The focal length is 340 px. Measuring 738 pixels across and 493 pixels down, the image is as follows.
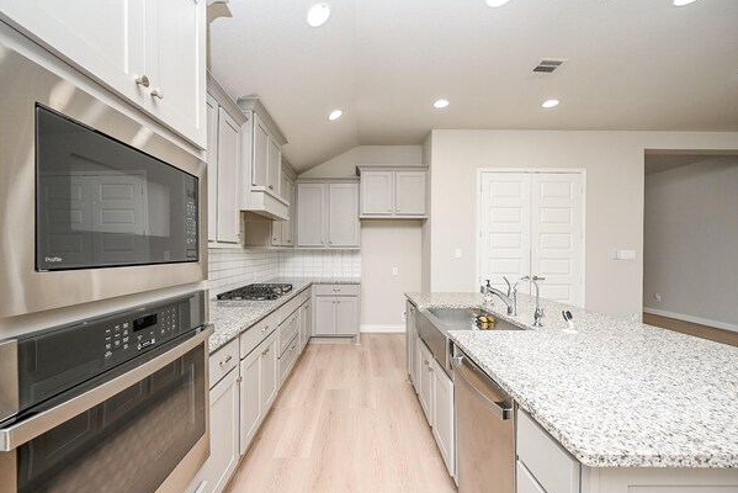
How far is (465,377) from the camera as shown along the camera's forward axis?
1.47 m

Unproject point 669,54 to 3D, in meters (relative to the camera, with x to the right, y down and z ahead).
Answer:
(2.53, -1.62, 2.96)

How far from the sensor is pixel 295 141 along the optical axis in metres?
3.96

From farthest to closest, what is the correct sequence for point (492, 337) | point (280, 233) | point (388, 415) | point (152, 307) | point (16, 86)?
point (280, 233) → point (388, 415) → point (492, 337) → point (152, 307) → point (16, 86)

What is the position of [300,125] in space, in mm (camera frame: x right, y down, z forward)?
(-740, -1287, 3608)

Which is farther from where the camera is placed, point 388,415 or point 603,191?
point 603,191

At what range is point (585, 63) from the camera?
3071 millimetres

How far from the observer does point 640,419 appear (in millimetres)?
834

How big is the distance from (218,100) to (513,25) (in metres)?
2.17

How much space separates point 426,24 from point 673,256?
6.90 m

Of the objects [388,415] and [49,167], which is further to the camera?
[388,415]

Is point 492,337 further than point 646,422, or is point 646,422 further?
point 492,337

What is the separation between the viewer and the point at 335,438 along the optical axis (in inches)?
92.1

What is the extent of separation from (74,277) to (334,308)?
425 centimetres

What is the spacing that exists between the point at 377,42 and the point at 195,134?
2.17 metres

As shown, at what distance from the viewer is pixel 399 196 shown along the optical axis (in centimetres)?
493

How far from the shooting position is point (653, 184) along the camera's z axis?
6.90m

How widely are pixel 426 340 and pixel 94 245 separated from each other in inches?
82.3

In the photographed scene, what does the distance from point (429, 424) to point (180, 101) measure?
7.84 feet

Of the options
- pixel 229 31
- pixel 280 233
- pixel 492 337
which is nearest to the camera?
pixel 492 337

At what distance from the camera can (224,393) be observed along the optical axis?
5.34 feet

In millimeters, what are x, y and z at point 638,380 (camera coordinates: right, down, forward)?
(843, 419, 1084)

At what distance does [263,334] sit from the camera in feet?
7.61
